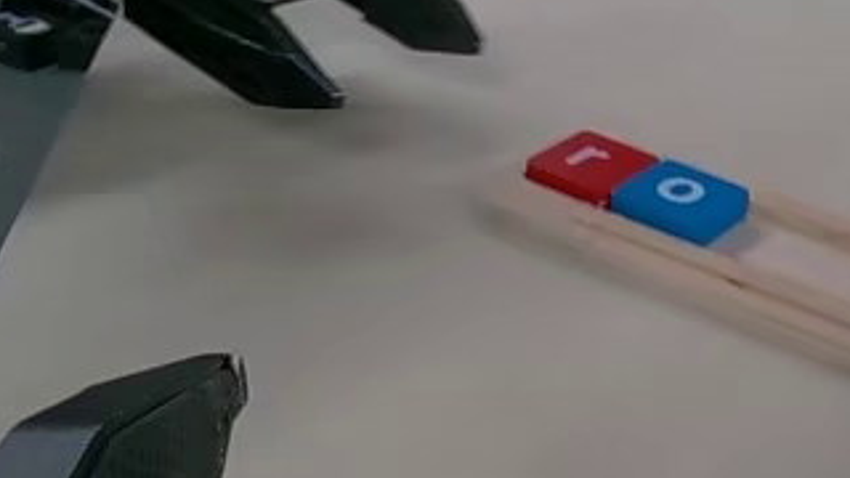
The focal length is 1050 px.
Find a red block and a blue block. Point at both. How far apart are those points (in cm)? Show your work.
Red block: at (588, 163), depth ≈ 32.8 cm
Blue block: at (678, 200), depth ≈ 31.0 cm
Gap across the image ≈ 2.9 cm
Depth gap = 32.8 - 31.0 = 1.8 cm
Distance = √(gap across the image² + depth gap²) = √(2.9² + 1.8²) = 3.4 cm
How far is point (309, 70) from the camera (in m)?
0.343
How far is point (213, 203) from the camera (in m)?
0.324
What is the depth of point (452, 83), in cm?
39.9
